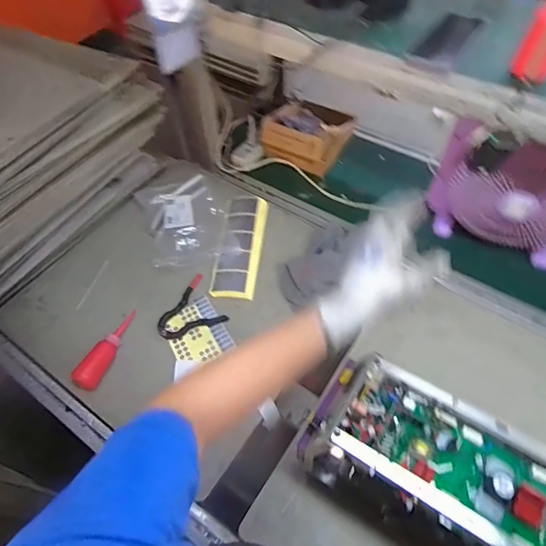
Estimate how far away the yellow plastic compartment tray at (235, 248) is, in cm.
92.2
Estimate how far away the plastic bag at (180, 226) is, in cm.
95.3
